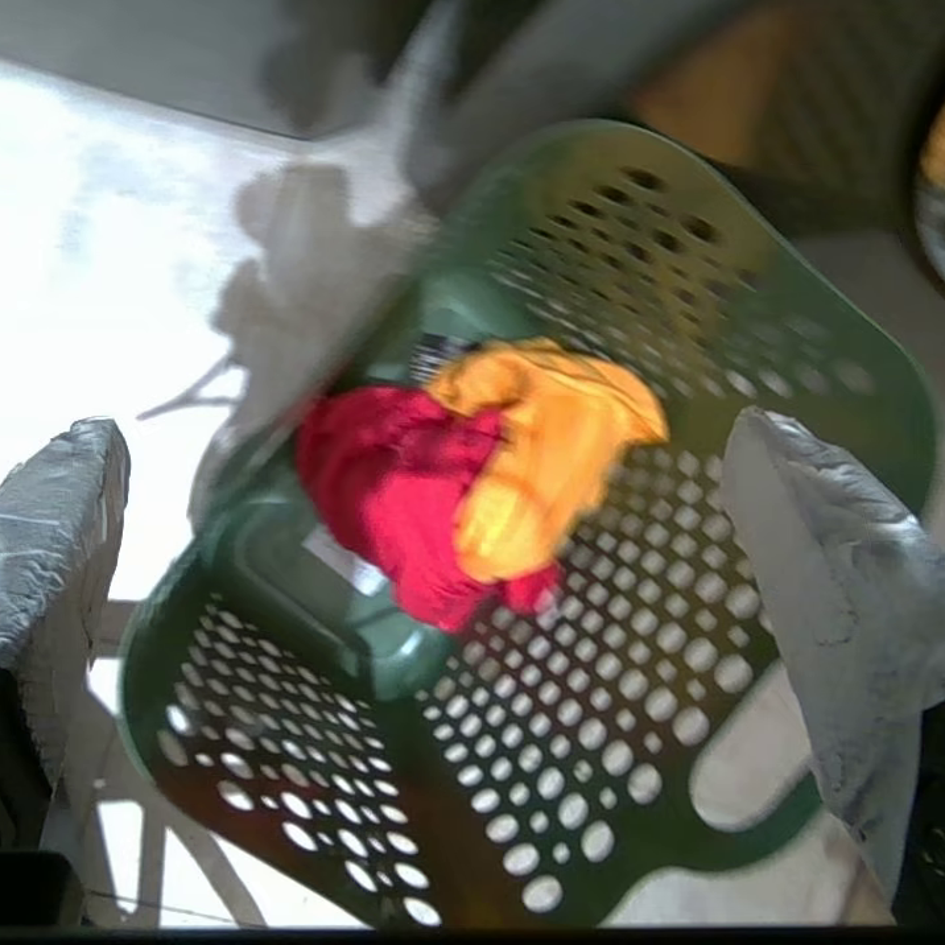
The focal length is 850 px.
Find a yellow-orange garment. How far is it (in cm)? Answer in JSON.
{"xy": [581, 408], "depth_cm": 59.9}
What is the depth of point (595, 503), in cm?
63.3
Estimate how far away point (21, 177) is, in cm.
63.1
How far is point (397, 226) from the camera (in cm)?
69.0
